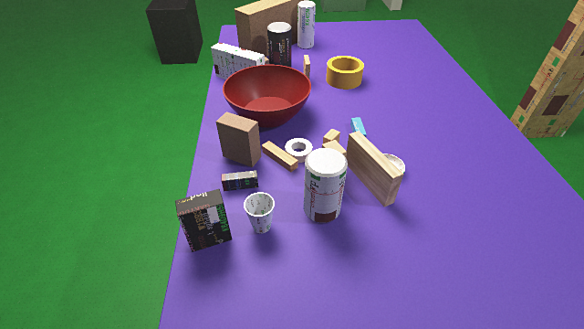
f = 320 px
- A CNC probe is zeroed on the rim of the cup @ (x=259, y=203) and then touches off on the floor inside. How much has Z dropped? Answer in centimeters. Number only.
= 6
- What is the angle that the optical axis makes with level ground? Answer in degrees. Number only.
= 44
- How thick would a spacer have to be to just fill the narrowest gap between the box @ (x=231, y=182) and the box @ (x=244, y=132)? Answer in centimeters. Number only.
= 4
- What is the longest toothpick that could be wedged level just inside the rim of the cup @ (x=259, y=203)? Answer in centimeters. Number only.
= 5
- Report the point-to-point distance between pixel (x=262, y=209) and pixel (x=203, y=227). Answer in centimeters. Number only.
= 11
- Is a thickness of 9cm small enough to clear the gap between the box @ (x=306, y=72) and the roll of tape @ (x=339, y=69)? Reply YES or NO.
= NO.
